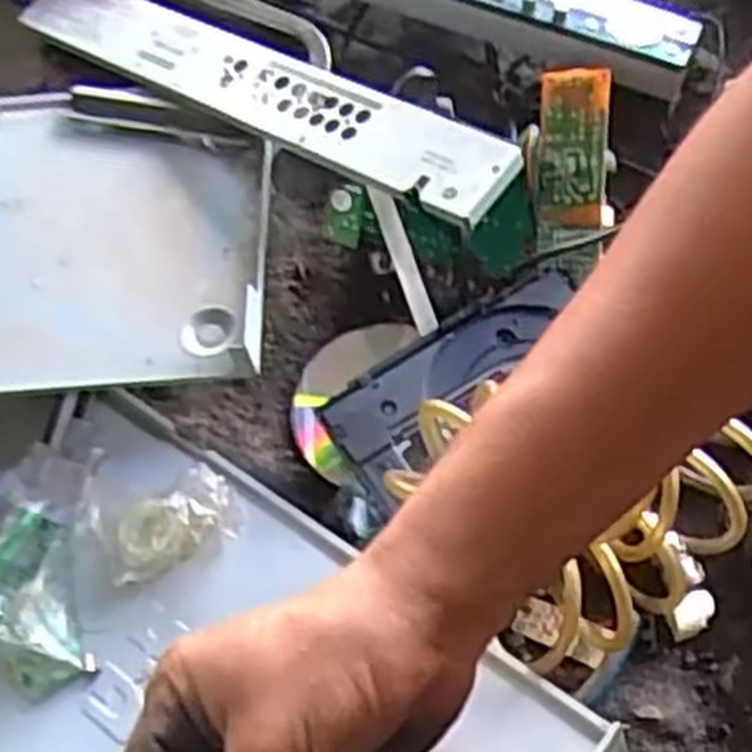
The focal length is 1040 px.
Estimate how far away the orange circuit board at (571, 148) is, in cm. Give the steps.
Edges: (574, 67), (567, 228)
True size ≈ 10.0 cm
Size in the image = √((574 - 567)² + (228 - 67)²) = 161 px
Distance = focal length · true size / size in the image = 1040 · 10.0 / 161 = 64.6 cm
